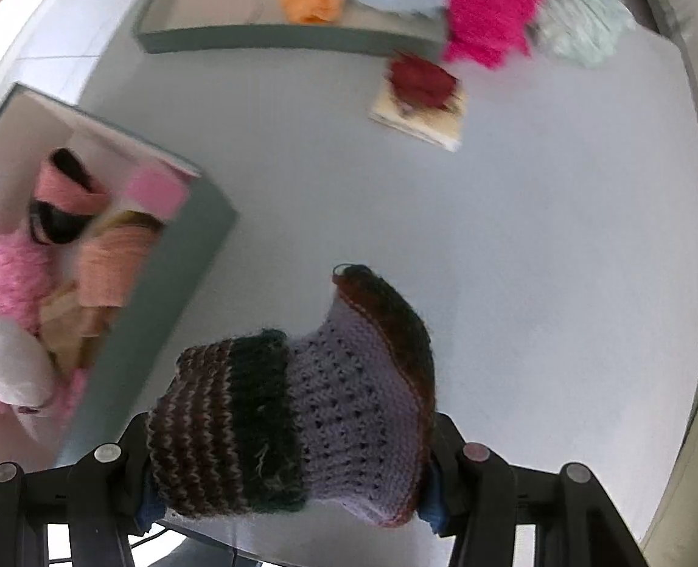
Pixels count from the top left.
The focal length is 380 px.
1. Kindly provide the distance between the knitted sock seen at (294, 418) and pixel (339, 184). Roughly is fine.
Estimated: 23 centimeters.
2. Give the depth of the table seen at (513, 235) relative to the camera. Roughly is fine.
The depth is 29 centimeters.
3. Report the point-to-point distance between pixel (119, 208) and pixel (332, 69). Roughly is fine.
approx 22 centimeters
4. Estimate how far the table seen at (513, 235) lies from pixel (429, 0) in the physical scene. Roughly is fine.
They're about 23 centimeters apart.
